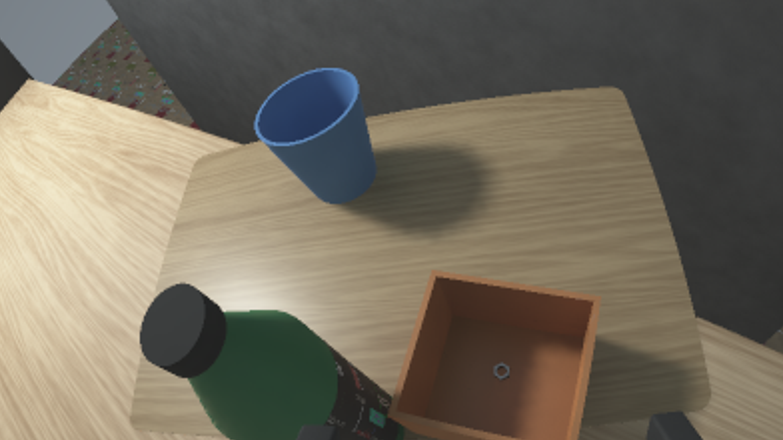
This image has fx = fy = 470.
[request] Which gripper-frame move puts the fingers right at the cup? Roughly is fine.
[reply] Left by 0.10 m, up by 0.07 m, forward by 0.24 m.
[request] tcp to the bottle along the approach axis, how far
Roughly is fine.
[reply] 0.04 m.
[request] how much further forward from the jaw tips to the bin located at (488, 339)
Roughly is fine.
[reply] 0.19 m.
[request] Left or right of the claw is the bottle?
[reply] Left.
[request] Please check if the fingers are aligned to the bin within 0.03 m.
[reply] No.
